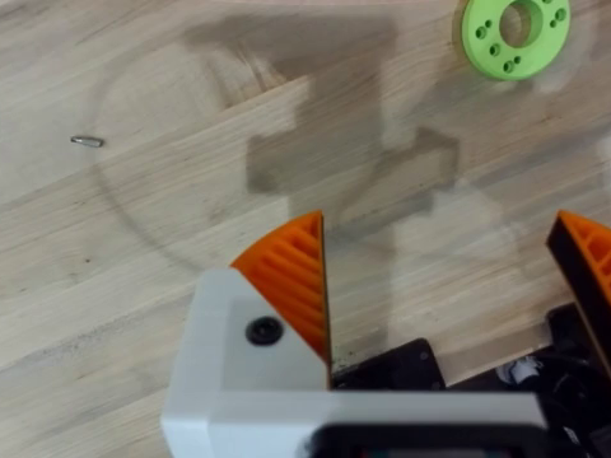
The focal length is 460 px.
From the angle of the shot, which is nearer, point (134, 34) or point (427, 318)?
point (134, 34)

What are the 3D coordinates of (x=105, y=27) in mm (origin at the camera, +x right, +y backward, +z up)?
(-164, -389, 165)

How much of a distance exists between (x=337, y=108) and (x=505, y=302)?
257mm

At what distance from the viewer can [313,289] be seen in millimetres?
124

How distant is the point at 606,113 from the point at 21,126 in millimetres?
525

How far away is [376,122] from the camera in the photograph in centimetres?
41.7

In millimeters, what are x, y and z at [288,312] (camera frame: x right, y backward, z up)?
(-4, -114, -21)

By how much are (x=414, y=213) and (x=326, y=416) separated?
1.235 ft

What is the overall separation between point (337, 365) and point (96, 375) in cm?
23.5

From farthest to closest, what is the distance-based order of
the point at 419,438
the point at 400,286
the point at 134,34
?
1. the point at 400,286
2. the point at 134,34
3. the point at 419,438

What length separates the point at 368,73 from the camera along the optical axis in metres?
0.408

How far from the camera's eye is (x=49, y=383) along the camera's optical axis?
0.452 m

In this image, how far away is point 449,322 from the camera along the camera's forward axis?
464 millimetres

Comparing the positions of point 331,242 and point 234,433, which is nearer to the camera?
point 234,433

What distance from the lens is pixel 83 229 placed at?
1.384 ft

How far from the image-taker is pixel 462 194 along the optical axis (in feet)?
1.428

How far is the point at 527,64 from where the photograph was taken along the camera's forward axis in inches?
15.64

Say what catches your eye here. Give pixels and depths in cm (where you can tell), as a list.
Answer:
- flat lime-green ring (514, 32)
- small screw (87, 141): 40.7 cm
